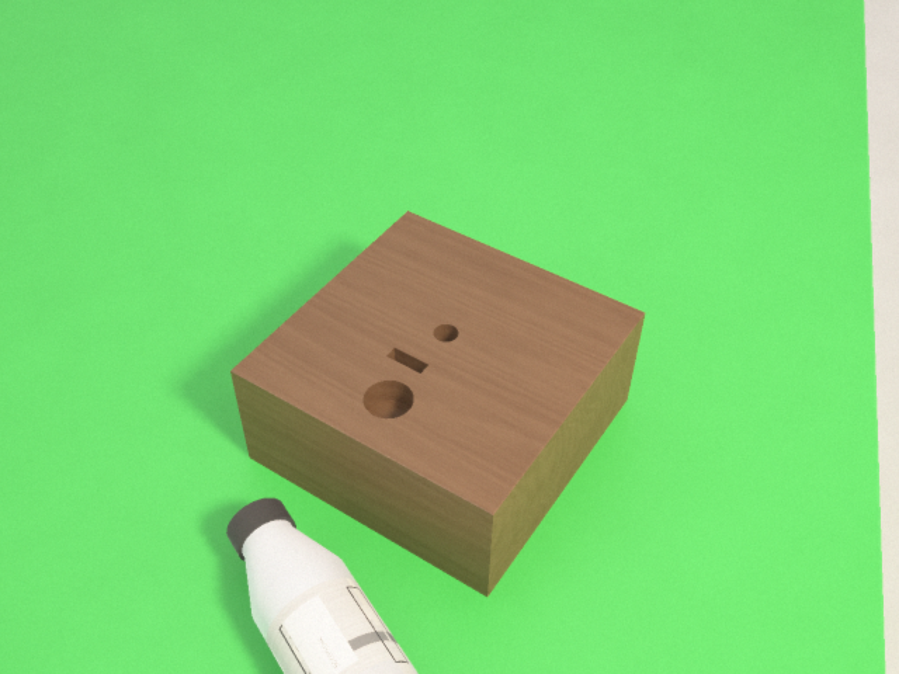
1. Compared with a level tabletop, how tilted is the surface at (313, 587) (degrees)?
5
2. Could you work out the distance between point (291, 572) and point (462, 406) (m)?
0.108
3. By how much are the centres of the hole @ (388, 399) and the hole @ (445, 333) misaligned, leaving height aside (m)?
0.052
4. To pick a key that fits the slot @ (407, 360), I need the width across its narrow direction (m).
0.007
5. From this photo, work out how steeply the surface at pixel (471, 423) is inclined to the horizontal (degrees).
0
